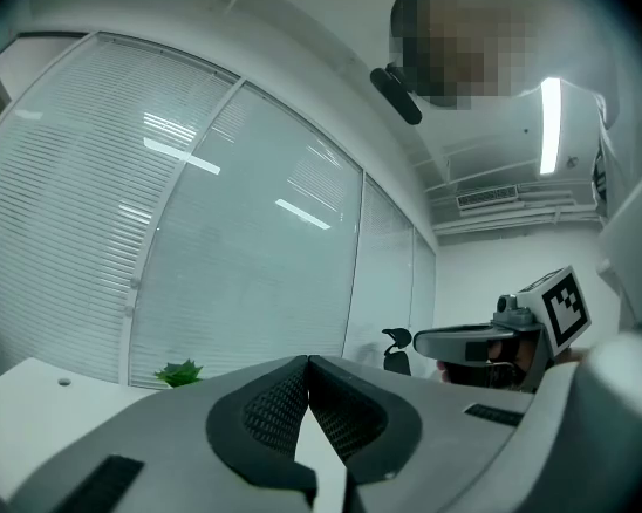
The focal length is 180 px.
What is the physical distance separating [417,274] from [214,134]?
2404 millimetres

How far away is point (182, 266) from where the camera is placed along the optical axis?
0.55 m

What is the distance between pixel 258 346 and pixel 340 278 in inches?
25.23

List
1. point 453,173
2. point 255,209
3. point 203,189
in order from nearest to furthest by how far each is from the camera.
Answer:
point 203,189 < point 255,209 < point 453,173

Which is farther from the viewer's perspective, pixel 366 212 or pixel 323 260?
pixel 366 212

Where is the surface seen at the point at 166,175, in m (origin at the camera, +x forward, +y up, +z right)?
(0.532, 0.343, -0.599)

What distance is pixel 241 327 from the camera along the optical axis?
0.68 meters

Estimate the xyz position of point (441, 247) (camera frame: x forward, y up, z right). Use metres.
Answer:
(3.052, 0.199, 2.254)

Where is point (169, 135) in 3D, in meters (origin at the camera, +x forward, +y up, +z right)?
(0.536, 0.549, -0.634)

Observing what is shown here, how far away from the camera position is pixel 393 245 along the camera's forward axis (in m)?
1.72

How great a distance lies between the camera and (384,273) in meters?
1.53

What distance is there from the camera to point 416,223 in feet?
7.43

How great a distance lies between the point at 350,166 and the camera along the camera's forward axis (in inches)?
54.54

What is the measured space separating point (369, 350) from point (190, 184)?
1.56 metres

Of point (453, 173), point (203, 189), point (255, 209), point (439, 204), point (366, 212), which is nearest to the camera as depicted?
point (203, 189)

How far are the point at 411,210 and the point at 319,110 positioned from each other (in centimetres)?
161.7

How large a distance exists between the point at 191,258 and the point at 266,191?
47.7 centimetres

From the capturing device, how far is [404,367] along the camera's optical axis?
119.0 cm

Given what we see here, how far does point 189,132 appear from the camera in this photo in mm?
597

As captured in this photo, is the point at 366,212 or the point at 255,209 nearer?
the point at 255,209

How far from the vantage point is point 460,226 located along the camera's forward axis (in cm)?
262.0

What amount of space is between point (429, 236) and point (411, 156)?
126.7 cm

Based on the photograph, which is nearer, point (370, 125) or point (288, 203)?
point (288, 203)
